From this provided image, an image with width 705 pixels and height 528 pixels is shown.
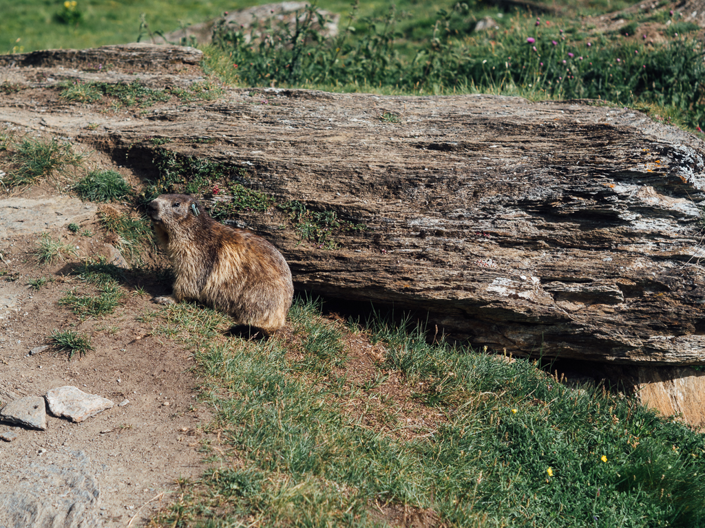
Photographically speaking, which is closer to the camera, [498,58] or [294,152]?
[294,152]

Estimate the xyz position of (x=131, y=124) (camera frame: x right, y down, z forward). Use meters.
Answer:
(-3.05, -1.92, 7.14)

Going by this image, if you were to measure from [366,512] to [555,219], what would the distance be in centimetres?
367

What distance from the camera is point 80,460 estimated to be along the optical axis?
3.71 m

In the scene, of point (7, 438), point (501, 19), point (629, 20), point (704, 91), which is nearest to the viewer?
point (7, 438)

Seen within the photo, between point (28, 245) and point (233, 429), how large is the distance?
136 inches

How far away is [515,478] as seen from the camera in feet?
14.4

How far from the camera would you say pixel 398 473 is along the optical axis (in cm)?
405

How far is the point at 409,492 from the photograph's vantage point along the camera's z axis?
3.91 m

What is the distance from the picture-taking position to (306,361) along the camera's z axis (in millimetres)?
5043

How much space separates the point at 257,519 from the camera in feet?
11.2

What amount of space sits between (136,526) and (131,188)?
14.6ft

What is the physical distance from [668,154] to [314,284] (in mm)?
4164

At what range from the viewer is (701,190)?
18.8 ft

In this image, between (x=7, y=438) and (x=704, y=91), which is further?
(x=704, y=91)

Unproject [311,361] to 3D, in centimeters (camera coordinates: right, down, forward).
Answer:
(-40, 96, 506)

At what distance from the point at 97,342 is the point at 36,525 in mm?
1769

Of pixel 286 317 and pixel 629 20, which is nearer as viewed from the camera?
pixel 286 317

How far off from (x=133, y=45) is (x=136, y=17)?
1089cm

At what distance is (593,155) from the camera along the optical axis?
5848 mm

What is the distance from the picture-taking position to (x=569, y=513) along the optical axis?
4.28 metres

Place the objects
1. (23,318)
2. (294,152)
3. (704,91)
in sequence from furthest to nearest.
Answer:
(704,91), (294,152), (23,318)

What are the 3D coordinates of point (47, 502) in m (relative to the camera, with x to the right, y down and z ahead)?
(-2.02, 1.58, 3.44)
